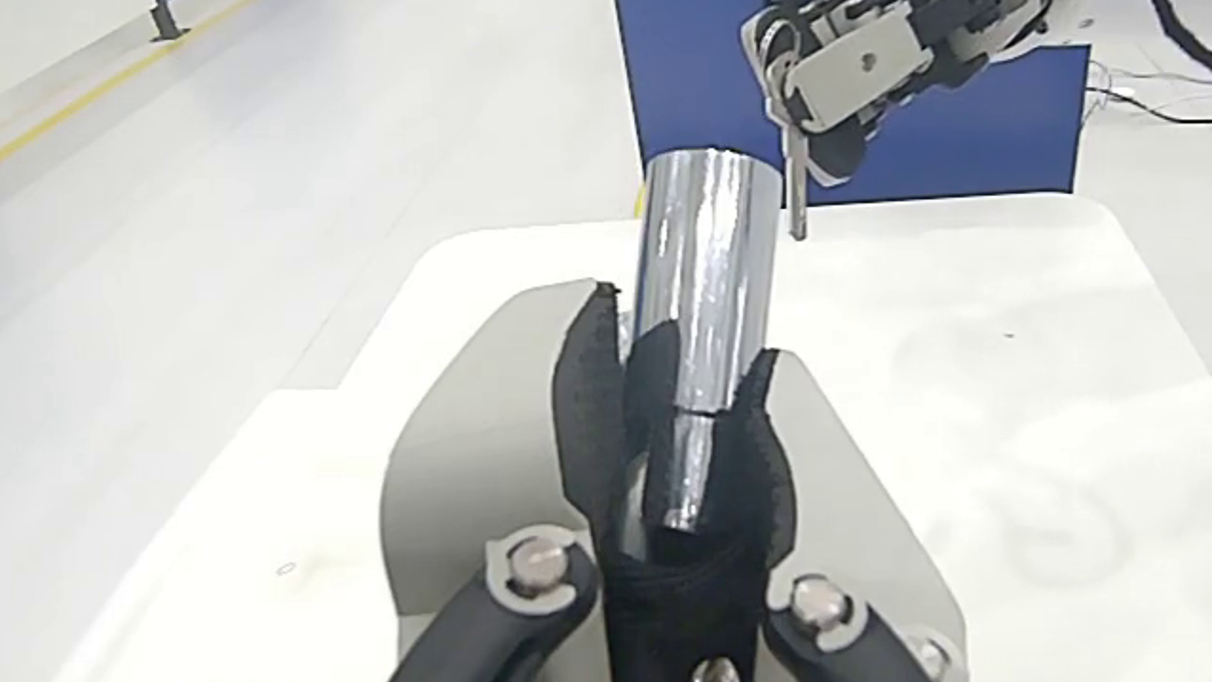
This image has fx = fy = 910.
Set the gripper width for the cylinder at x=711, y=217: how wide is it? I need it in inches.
The width of the cylinder at x=711, y=217 is 0.7 in.
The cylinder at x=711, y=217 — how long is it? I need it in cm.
Measured end to end, the cylinder at x=711, y=217 is approximately 5.6 cm.
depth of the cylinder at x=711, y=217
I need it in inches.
The cylinder at x=711, y=217 appears at a camera distance of 5.2 in.
